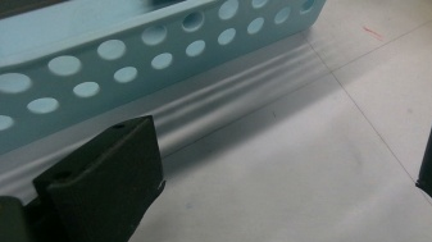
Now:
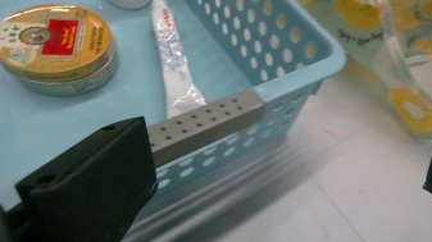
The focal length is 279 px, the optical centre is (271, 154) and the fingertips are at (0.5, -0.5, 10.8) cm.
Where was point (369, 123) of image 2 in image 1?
[427, 22]
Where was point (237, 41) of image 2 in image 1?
out of view
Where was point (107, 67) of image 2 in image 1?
out of view
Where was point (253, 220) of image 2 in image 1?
[259, 139]
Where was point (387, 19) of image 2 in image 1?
out of view
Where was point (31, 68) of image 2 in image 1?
out of view
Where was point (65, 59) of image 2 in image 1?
out of view
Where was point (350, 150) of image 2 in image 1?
[398, 56]
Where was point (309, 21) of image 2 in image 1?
out of view
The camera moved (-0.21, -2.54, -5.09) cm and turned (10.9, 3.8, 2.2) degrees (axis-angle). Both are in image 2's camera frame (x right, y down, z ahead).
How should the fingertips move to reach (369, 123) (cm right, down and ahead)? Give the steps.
Same point in image 1: (427, 22)
Lens distortion: small
With the camera's turn undone = (427, 22) rotated by (-10.9, -3.8, -2.2) degrees = (390, 80)
Disparity in y = 80 - 123 = -43 px
Pixels from centre = 80 - 154 = -74 px
Depth = (focal length · move down - pixels from centre · move ahead) / disparity = (279 · (-2.54) - (-74) · (-5.09)) / (-43) = (-708.66 - 376.66) / (-43) = -1085.32 / (-43) = 25.2 cm
Right of the camera = (x - centre x) · depth / focal length = (369 - 271) · 25.2 / 279 = 8.9 cm
Down from the camera = (y - centre y) · depth / focal length = (123 - 154) · 25.2 / 279 = -2.8 cm
Offset = (right, down, depth) - fingertips = (8.9, -2.8, 25.2) - (0.5, -0.5, 10.8) = (8.4, -2.3, 14.4) cm
If I closed now, would that point be between the fingertips? no
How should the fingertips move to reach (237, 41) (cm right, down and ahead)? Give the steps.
Same point in image 1: out of view, so can't triangulate
Depth ≈ 22.5 cm
Right of the camera = (x - centre x) · depth / focal length = (237 - 271) · 22.5 / 279 = -2.7 cm
Down from the camera = (y - centre y) · depth / focal length = (41 - 154) · 22.5 / 279 = -9.1 cm
Offset = (right, down, depth) - fingertips = (-2.7, -9.1, 22.5) - (0.5, -0.5, 10.8) = (-3.2, -8.6, 11.7) cm
If I closed now, would that point be between the fingertips? no
